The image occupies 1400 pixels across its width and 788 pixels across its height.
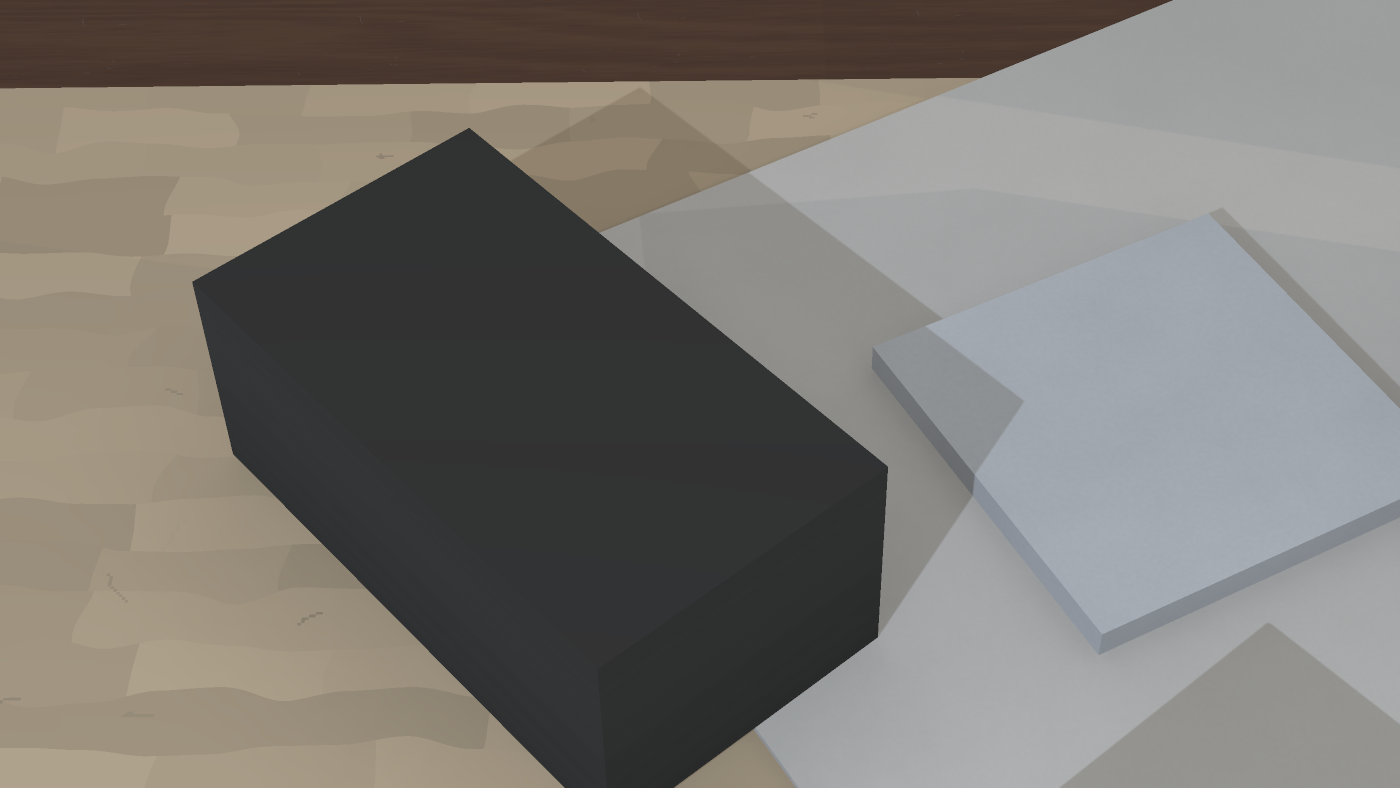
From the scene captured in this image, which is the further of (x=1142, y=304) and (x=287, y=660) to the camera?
(x=1142, y=304)

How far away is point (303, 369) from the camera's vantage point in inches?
15.92

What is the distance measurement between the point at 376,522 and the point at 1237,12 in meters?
0.237

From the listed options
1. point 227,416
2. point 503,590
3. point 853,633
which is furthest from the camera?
point 227,416

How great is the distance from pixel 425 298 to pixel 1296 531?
156 mm

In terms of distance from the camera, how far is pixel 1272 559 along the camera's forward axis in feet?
1.392

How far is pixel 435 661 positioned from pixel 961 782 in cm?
9.2

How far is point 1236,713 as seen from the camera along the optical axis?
16.09 inches

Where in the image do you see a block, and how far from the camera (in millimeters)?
(548, 466), 389 millimeters

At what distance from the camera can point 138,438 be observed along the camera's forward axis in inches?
17.97

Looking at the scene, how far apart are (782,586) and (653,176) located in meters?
0.141

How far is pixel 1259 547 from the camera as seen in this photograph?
42.5 cm

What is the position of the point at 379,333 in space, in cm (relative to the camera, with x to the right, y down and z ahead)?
(-5.4, -1.0, 41.0)

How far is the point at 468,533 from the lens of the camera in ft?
1.247

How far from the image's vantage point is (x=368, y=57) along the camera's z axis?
159.8 centimetres

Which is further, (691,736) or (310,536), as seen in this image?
(310,536)

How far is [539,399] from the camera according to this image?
399 mm

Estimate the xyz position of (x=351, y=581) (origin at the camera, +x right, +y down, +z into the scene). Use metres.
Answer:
(-0.062, 0.033, 0.432)
